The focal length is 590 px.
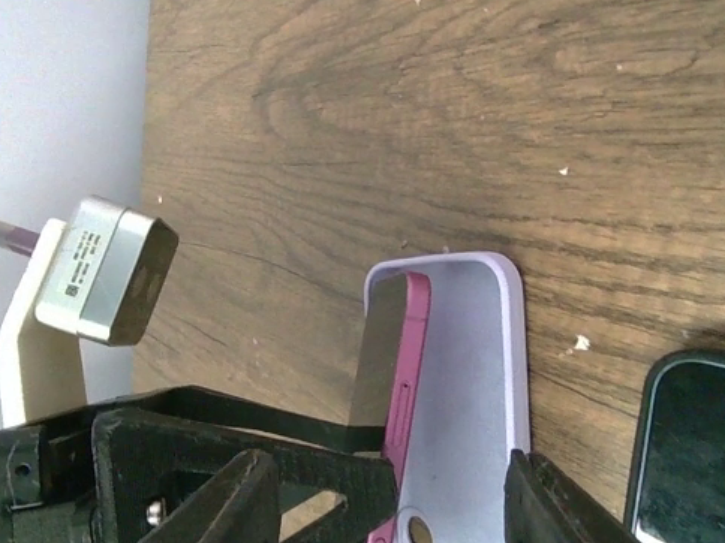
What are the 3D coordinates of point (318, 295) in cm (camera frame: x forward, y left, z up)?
(30.8, 2.3, -1.3)

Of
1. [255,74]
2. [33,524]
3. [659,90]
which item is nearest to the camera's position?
[33,524]

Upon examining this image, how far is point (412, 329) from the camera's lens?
0.175m

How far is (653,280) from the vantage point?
17.0cm

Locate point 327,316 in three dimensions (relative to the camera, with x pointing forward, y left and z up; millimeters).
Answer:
(302, 18, -23)

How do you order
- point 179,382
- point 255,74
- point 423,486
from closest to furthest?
point 423,486 → point 255,74 → point 179,382

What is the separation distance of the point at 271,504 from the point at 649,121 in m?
0.150

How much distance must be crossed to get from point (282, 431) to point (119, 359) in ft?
1.426

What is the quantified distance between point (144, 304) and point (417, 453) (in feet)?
0.429

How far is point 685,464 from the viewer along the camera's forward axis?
152 millimetres

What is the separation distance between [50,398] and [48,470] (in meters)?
0.037

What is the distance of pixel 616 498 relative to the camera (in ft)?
0.589

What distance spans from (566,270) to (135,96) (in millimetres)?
510

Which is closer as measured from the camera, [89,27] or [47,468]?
[47,468]

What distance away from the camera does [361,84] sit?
27.7 centimetres

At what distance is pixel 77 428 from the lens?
0.563 ft

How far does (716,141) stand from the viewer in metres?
0.156

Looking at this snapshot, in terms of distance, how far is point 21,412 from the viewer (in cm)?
16.8

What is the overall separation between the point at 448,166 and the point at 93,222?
0.431ft

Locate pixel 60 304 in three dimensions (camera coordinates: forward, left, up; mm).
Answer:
(173, 88, -10)

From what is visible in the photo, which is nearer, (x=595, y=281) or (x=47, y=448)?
(x=47, y=448)

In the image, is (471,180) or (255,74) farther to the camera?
(255,74)

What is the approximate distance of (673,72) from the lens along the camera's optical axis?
165 mm
